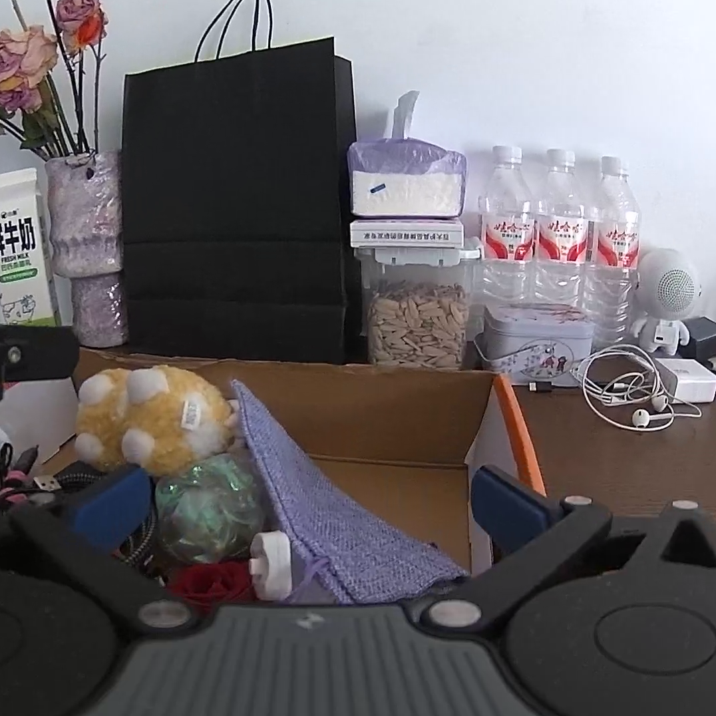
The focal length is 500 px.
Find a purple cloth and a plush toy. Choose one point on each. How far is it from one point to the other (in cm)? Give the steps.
Purple cloth: pixel (375, 563), depth ≈ 17.9 cm
Plush toy: pixel (164, 419), depth ≈ 21.7 cm
Gap in the image plane ≈ 10.5 cm
Depth gap = 21.7 - 17.9 = 3.8 cm
Straight-line distance = √(gap in the image plane² + depth gap²) = √(10.5² + 3.8²) = 11.2 cm
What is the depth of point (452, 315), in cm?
45.1
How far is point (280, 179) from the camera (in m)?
0.456
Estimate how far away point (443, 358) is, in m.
0.469
